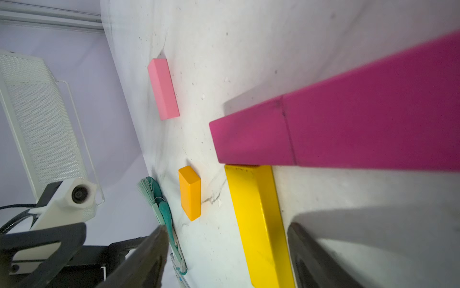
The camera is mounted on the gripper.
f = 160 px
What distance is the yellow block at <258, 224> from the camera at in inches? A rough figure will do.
Roughly 4 inches
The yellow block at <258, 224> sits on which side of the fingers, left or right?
Right
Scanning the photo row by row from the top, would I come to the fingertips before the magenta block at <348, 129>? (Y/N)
N
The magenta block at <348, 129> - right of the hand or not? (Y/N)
Y
